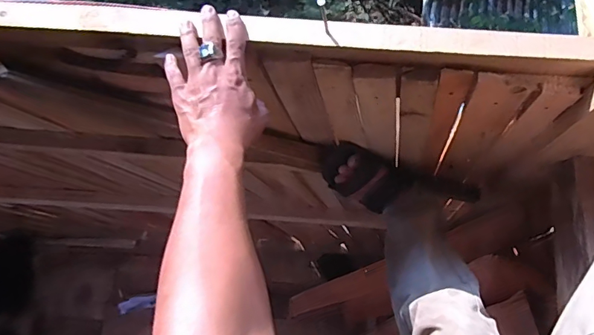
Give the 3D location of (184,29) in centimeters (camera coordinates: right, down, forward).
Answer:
(-12.1, -15.4, 52.0)

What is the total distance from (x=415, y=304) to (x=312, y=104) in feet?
1.000

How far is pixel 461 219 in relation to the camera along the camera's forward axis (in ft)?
3.603

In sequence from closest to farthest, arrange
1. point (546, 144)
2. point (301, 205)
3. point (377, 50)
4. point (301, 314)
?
point (377, 50), point (546, 144), point (301, 205), point (301, 314)

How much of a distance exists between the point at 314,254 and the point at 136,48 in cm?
210.7

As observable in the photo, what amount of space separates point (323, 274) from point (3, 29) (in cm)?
221.7

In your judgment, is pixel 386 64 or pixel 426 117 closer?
pixel 386 64

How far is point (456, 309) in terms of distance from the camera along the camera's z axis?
540mm

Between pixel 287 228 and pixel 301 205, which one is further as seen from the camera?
pixel 287 228

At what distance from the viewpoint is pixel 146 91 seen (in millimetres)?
670

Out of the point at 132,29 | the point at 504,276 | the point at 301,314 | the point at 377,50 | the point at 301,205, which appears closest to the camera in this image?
the point at 377,50

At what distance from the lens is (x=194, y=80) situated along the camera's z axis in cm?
49.4

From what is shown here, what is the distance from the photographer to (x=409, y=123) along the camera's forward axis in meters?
0.646

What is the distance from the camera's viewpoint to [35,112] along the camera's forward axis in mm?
827

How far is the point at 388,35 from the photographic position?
1.598ft

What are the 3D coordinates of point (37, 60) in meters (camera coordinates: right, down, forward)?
(-0.318, -0.137, 0.627)

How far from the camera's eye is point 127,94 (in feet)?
2.263

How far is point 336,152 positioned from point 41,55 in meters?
0.441

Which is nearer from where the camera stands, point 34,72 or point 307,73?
point 307,73

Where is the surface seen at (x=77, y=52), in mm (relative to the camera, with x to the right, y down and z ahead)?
(-264, -145, 607)

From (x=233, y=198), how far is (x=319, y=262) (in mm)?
2246

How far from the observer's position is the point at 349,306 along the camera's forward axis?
7.765ft

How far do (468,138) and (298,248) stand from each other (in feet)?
6.331
